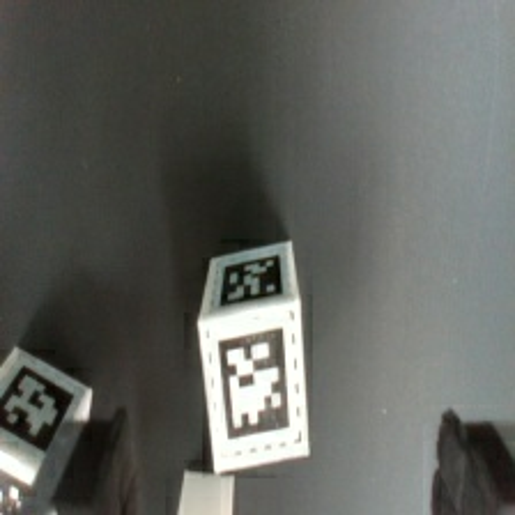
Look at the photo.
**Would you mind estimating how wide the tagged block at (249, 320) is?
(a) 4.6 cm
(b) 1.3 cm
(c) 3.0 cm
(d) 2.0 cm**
c

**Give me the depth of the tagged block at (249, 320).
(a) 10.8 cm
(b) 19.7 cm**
a

